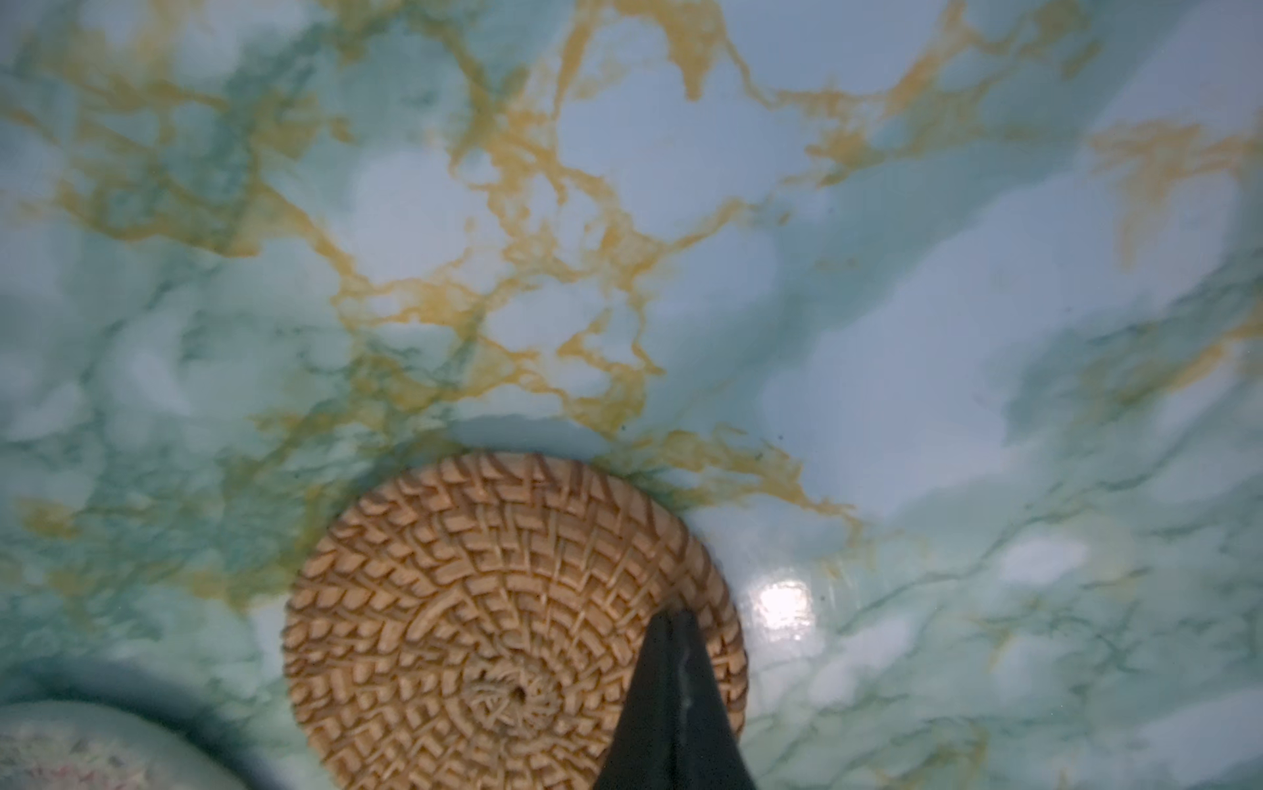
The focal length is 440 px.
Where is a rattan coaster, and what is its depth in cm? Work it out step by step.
Position in the image: (484, 585)
Opposite edges: (287, 621), (737, 621)
Apparent size = 737 - 287 = 450 px
Actual size: about 9.7 cm
Depth = focal length * actual size / apparent size = 440 * 9.7 / 450 = 9.5 cm
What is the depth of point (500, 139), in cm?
8.1
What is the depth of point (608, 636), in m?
0.094
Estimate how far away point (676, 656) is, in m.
0.077
